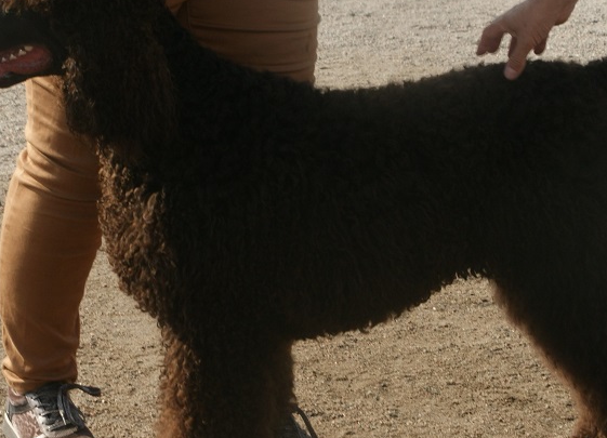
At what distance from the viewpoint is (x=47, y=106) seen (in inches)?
134

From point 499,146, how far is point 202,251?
87 cm

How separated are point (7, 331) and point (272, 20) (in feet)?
4.37

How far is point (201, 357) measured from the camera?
10.1ft

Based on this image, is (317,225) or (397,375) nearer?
(317,225)

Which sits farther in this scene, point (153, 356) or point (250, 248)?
point (153, 356)

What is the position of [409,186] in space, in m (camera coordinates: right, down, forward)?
(0.29, -0.09, 3.06)

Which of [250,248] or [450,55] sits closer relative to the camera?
[250,248]

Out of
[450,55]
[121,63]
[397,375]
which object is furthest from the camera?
[450,55]

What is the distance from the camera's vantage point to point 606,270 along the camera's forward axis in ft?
10.5

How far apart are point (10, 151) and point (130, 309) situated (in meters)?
2.26

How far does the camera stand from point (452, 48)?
8.30 m

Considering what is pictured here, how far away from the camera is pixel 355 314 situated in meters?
3.18

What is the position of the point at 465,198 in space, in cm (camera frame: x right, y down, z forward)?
(45, -6, 311)

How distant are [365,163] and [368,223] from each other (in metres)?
0.16

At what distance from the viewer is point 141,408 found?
402cm

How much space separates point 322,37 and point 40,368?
5449mm

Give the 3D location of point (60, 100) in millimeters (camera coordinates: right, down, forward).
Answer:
(-637, -311, 2925)

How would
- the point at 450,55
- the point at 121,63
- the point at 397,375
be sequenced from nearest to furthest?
the point at 121,63 → the point at 397,375 → the point at 450,55

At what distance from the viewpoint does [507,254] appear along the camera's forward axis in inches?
127

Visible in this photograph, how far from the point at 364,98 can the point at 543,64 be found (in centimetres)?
53

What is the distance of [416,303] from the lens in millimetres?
3289

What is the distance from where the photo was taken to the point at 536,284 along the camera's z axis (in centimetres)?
325
